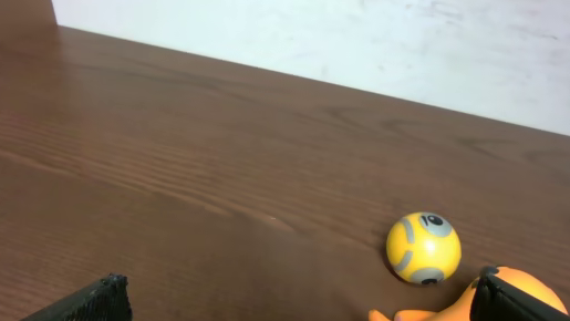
### which one is more distant the point at column 33, row 127 or the yellow ball at column 423, row 247
The point at column 33, row 127

### which one is more distant the point at column 337, row 245 or the pale wall at column 382, row 24
The pale wall at column 382, row 24

### which one is more distant the point at column 448, row 288 or the point at column 8, row 85
The point at column 8, row 85

